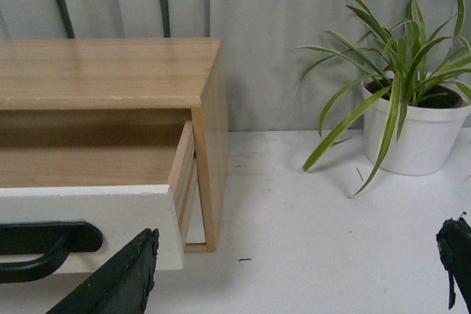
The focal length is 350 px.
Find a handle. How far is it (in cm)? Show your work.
Location: (57, 239)
Edges: (38, 223), (40, 278)
Span in pixels = √((40 - 38)² + (278 - 223)²) = 55 px
True span ≈ 3.4 cm
Depth = focal length × true span / span in pixels = 350 × 3.4 / 55 = 21.6 cm
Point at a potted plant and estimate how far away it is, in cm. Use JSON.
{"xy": [409, 93], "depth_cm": 52.6}
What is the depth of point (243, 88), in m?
0.65
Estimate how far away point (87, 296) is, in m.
0.07
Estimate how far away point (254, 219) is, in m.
0.49
